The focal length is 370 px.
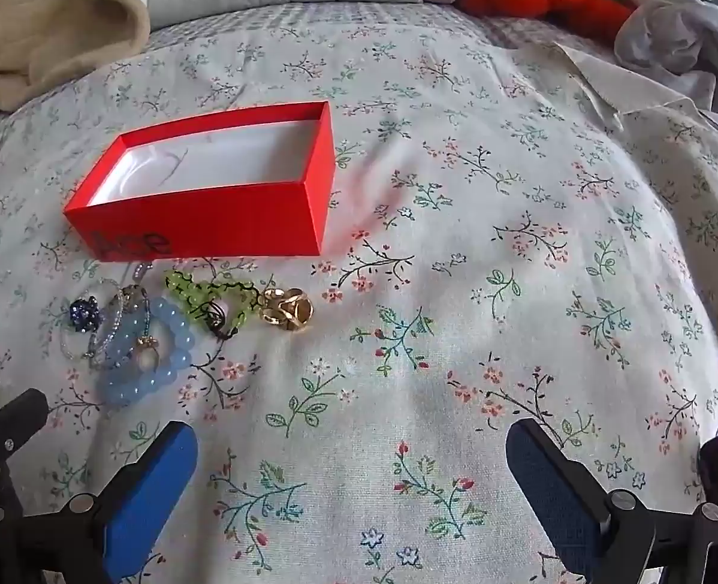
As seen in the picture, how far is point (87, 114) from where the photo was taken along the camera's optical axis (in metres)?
0.419

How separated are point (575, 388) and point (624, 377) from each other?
36 millimetres

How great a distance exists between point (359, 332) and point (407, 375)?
0.113 feet

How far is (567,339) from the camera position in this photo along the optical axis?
0.617ft

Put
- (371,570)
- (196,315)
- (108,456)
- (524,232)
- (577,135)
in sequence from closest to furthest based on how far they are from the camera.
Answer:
(371,570) < (108,456) < (196,315) < (524,232) < (577,135)

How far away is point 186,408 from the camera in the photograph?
16.9 centimetres

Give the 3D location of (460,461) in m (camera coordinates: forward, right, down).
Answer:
(0.153, 0.047, 0.077)

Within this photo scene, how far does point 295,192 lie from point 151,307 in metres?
0.115

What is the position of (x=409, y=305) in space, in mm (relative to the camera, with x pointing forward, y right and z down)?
(203, 28, 7)

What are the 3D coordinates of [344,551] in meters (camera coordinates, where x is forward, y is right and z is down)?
(0.128, -0.006, 0.109)

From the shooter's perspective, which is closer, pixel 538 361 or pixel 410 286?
pixel 538 361

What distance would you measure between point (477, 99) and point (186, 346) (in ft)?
1.275

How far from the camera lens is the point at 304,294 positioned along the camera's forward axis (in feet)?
0.657

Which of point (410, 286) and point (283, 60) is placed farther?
point (283, 60)

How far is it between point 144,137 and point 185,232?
11.6 cm

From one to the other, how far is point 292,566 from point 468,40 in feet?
1.921

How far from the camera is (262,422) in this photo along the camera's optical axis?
162mm

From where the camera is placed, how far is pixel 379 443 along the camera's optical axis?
15.8cm

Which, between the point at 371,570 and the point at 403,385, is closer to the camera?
the point at 371,570

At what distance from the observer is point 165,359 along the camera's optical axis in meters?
0.183

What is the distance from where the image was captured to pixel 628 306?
0.640 ft

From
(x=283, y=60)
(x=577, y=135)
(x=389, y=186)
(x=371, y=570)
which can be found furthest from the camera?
(x=283, y=60)

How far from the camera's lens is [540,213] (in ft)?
0.800
